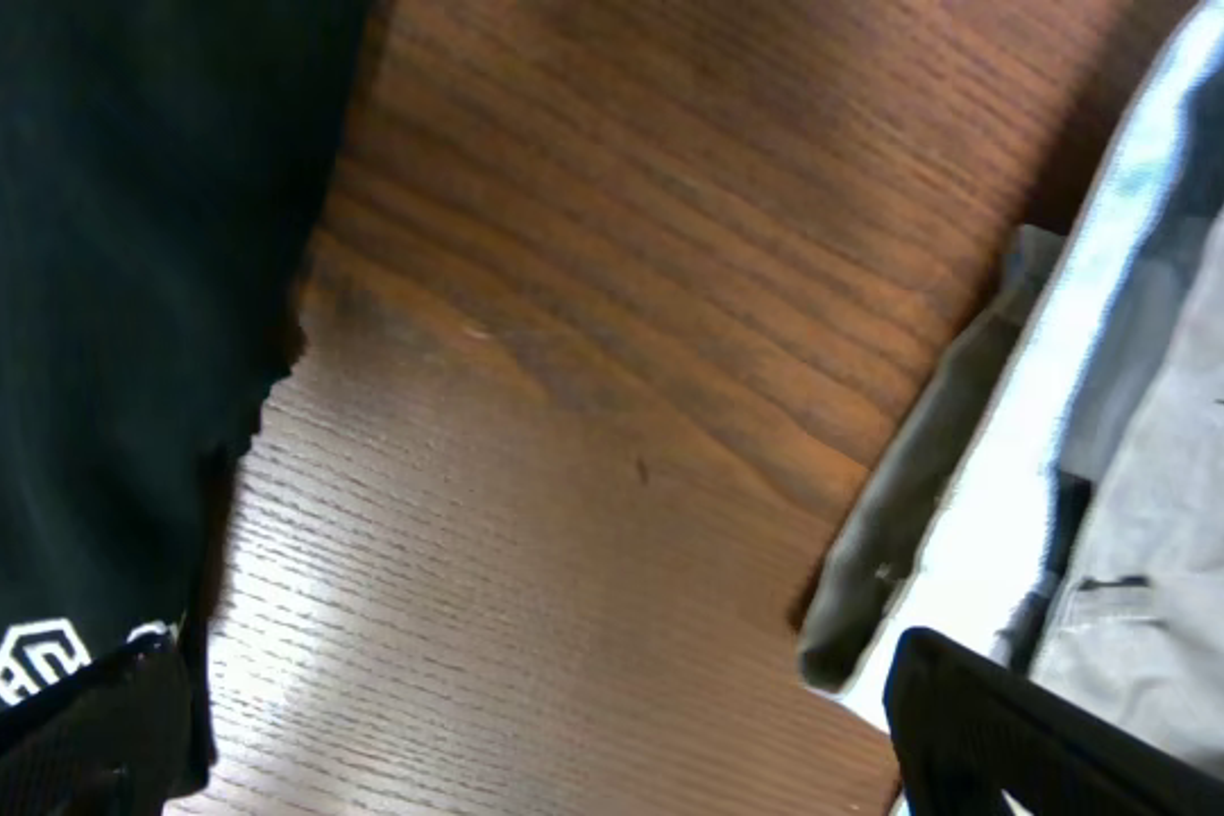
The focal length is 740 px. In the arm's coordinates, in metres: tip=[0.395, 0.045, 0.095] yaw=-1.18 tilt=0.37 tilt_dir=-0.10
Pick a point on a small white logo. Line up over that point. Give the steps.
Small white logo: at (41, 656)
Where the gripper would land: (448, 483)
Gap right in the picture ≈ -0.095 m
Gap up in the picture ≈ -0.033 m
Picture right, in the arm's axes = (cos(yaw), sin(yaw)) = (cos(-1.18), sin(-1.18)) = (0.381, -0.925)
Picture up, in the arm's axes = (-sin(yaw), cos(yaw)) = (0.925, 0.381)
Move = gap right · picture right + gap up · picture up = -0.095 · (0.381, -0.925) + (-0.033) · (0.925, 0.381) = (-0.067, 0.075) m
Target = tip + move = (0.395, 0.045) + (-0.067, 0.075) = (0.328, 0.120) m
Length of the move = √((-0.067)² + 0.075²) = 0.101 m
Lined up to begin with (within 0.02 m)? 0.101 ≥ 0.02, so no
